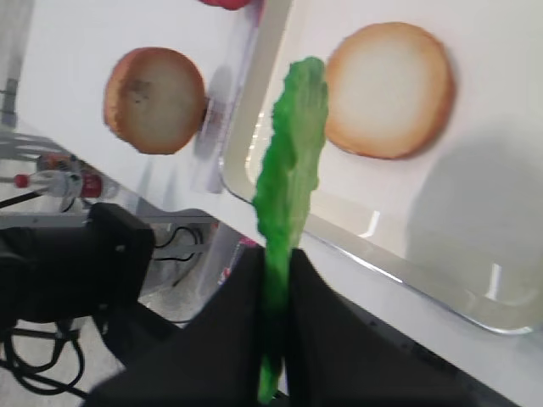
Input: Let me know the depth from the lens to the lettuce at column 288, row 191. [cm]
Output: 10 centimeters
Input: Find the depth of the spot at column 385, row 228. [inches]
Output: 12 inches
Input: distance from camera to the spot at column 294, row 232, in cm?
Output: 11 centimeters
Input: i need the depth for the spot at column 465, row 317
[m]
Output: 0.24 meters
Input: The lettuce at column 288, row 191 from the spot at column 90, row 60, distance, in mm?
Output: 514 millimeters
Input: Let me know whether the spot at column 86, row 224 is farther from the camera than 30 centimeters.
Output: yes
